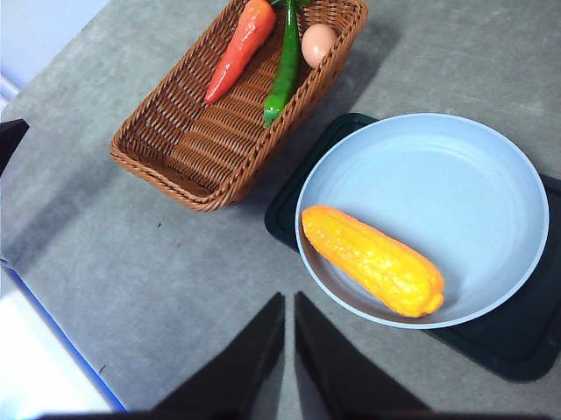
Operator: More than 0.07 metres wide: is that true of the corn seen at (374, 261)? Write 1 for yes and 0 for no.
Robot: 0
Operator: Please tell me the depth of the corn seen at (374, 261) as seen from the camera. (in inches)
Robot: 11.7
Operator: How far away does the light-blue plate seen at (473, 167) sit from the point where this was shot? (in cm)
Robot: 35.0
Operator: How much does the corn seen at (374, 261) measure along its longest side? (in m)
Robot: 0.137
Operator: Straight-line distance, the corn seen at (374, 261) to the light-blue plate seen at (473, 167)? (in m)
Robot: 0.135
